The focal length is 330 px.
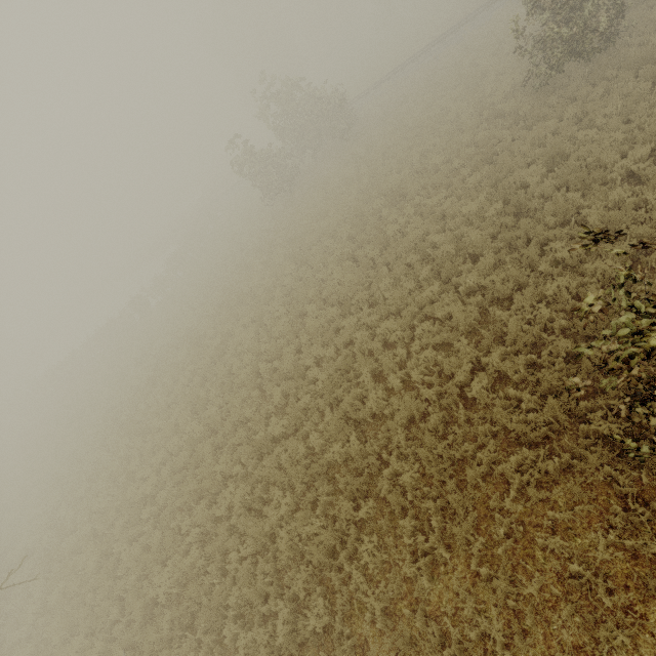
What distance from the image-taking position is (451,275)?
1039 cm

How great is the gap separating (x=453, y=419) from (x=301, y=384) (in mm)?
5520

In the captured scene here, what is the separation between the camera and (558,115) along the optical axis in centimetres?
1223

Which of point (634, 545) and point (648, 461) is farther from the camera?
point (648, 461)

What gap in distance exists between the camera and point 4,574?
14.2 meters

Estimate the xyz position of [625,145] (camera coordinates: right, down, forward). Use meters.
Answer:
(8.79, -5.40, 9.69)

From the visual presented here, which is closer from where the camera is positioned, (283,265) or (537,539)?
(537,539)

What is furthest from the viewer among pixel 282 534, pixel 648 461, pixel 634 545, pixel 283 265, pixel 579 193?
pixel 283 265

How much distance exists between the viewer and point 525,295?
799 centimetres

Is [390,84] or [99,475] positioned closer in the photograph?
[99,475]

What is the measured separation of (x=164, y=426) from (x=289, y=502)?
26.9 feet

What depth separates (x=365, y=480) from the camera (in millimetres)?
7781

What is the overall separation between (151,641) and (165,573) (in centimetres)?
151

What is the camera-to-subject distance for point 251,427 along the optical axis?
1162 centimetres

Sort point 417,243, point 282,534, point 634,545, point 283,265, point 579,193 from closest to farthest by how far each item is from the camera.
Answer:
1. point 634,545
2. point 282,534
3. point 579,193
4. point 417,243
5. point 283,265

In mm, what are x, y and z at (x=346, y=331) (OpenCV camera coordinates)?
(654, 124, 11312)

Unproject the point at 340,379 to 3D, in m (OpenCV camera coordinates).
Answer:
(0.41, 1.66, 10.55)

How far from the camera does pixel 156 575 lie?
950 centimetres

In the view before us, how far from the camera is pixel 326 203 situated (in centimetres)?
1984

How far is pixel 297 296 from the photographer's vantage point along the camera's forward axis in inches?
603
